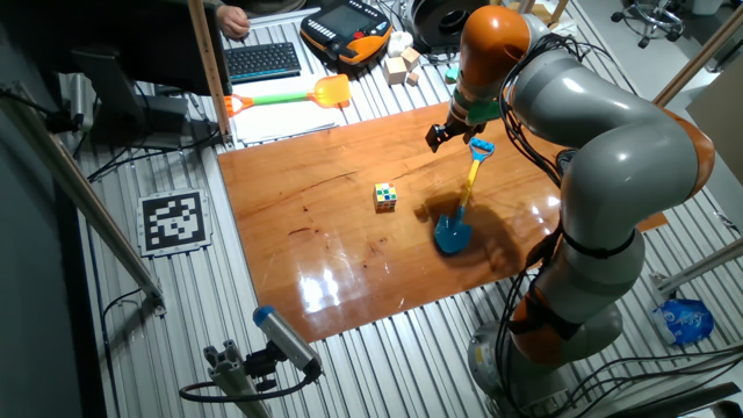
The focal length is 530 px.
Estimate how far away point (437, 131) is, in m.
1.23
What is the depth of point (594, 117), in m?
0.81
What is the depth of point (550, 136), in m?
0.86
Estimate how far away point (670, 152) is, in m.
0.70
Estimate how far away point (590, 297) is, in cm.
86.5
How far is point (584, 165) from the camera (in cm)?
72.1
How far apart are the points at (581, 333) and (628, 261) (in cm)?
18.2
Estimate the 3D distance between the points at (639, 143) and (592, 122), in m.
0.12
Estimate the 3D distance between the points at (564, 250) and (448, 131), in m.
0.47
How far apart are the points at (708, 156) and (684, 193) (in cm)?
6.1
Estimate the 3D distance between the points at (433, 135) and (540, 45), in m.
0.33
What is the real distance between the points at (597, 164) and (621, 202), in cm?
6.0
